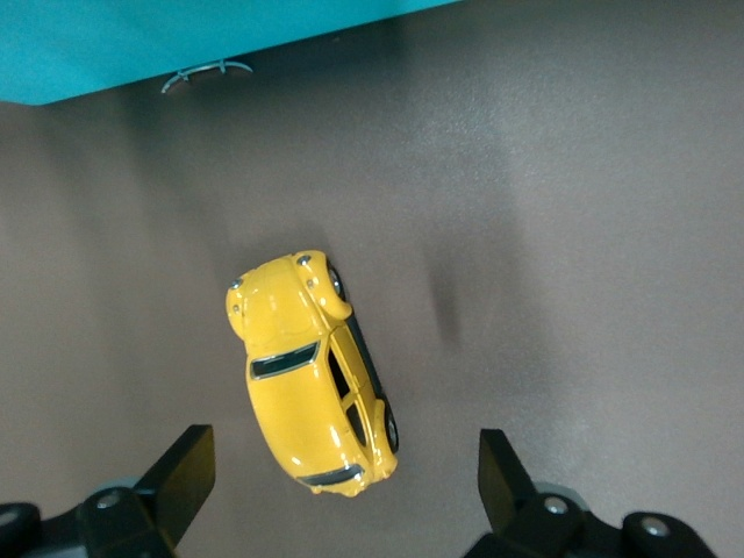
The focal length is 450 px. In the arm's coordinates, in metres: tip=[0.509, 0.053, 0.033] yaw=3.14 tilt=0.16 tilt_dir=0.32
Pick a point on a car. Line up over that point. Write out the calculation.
Car: pixel (313, 374)
Going straight down, the gripper lands at: (350, 446)
Error right in the image ≈ -0.012 m
Error up in the image ≈ 0.029 m
Image right, in the arm's axes = (cos(yaw), sin(yaw)) = (cos(3.14), sin(3.14)) = (-1.000, 0.002)
Image up, in the arm's axes = (-sin(yaw), cos(yaw)) = (-0.002, -1.000)
Move = error right × image right + error up × image up = -0.012 × (-1.000, 0.002) + 0.029 × (-0.002, -1.000) = (0.012, -0.029) m
Target = tip + move = (0.509, 0.053) + (0.012, -0.029) = (0.521, 0.024) m
Distance to move = √(0.012² + (-0.029)²) = 0.031 m
Already lined up (within 0.02 m)? 0.031 ≥ 0.02, so no
